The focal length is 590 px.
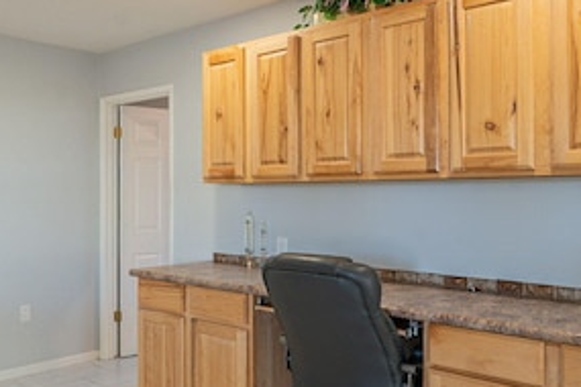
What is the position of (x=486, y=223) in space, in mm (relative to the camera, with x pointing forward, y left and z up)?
(2687, -874, -134)

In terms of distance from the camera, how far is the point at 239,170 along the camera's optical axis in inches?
130

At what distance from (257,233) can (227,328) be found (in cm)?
87

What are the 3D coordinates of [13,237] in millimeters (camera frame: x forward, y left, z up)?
(4238, 2027, -321)

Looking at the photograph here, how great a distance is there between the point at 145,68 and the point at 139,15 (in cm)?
66

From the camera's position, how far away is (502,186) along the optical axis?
2.64 m

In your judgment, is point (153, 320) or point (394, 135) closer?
point (394, 135)

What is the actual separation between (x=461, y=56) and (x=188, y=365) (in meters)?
2.01

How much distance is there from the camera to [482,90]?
7.86 feet

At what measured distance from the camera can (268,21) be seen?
3.58m

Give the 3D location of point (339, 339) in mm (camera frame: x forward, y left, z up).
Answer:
(2210, -179, -545)

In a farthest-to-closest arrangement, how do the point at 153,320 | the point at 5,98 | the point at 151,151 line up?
1. the point at 151,151
2. the point at 5,98
3. the point at 153,320

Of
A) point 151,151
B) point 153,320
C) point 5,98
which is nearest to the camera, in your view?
point 153,320

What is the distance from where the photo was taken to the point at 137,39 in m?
4.34

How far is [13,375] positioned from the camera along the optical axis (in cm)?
422

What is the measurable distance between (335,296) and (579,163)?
1.00 metres

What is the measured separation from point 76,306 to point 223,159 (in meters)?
2.08

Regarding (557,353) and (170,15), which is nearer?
(557,353)

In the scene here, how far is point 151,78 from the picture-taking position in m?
4.32

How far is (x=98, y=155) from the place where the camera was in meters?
4.72

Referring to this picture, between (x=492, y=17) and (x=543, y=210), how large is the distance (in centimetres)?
83

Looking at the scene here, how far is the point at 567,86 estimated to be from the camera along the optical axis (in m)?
2.18

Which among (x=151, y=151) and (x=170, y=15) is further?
(x=151, y=151)
